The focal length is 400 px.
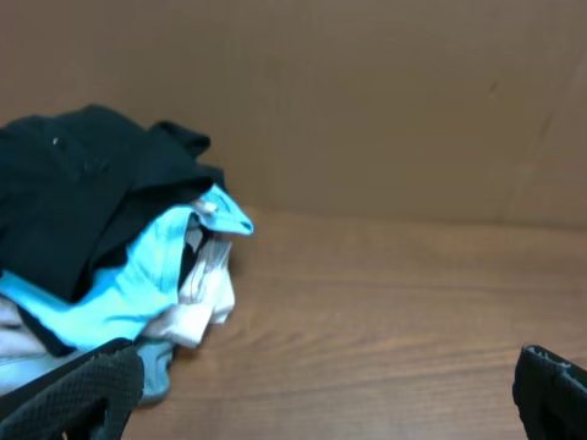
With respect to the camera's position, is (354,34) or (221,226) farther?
(354,34)

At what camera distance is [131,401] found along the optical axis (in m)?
0.096

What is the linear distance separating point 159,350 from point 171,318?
0.099 ft

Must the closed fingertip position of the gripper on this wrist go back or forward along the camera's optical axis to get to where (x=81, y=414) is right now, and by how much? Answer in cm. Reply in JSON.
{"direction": "back", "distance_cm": 1.7}

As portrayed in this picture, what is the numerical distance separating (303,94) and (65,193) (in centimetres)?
30.8

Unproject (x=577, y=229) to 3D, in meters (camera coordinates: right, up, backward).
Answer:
(0.497, -0.016, -0.647)

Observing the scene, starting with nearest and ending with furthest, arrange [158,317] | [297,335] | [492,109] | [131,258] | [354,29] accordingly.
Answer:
[131,258] → [158,317] → [297,335] → [354,29] → [492,109]

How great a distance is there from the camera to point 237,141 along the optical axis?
57.2 centimetres

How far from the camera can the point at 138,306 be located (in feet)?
1.140

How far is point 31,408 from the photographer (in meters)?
0.066

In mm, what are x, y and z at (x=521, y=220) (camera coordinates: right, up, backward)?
(388, -1, -640)

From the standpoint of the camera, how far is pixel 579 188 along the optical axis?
1.969 ft

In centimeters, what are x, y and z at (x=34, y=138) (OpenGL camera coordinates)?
(-23.5, 7.4, -38.3)

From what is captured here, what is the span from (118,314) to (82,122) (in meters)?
0.207

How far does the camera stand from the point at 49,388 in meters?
0.071

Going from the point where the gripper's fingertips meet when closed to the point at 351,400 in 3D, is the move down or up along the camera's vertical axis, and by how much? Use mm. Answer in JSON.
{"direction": "down", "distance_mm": 134}

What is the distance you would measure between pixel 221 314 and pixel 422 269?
0.275 metres

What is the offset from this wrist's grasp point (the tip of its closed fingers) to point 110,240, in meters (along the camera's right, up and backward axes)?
(-0.153, 0.018, -0.237)

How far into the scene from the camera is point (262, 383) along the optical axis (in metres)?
0.379

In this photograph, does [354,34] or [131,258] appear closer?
[131,258]

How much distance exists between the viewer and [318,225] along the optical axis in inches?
24.14

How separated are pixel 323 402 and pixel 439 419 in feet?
0.352

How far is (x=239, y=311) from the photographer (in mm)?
456

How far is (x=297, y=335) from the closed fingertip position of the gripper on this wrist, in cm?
34.7

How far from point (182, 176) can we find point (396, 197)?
0.362 m

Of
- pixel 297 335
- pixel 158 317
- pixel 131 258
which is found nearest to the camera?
pixel 131 258

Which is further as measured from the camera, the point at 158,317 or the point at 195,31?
the point at 195,31
